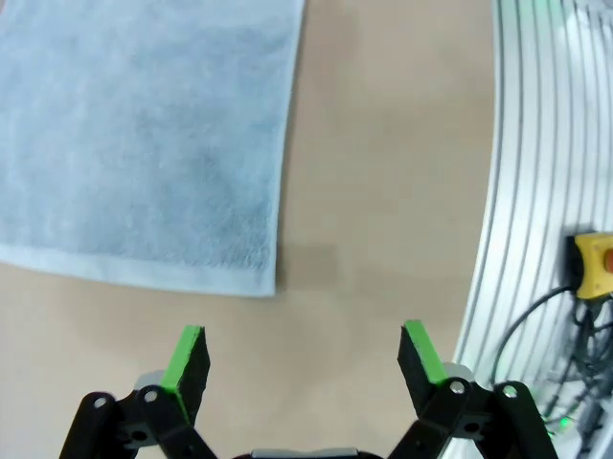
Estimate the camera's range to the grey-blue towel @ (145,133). About 0.229 metres
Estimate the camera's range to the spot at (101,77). About 0.223 metres
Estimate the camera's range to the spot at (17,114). About 0.227 metres
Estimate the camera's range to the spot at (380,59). About 0.220 metres
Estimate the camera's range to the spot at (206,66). About 0.223 metres
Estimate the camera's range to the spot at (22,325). About 0.255 metres
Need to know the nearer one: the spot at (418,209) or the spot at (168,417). The spot at (168,417)
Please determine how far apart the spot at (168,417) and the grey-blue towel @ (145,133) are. About 0.209 metres
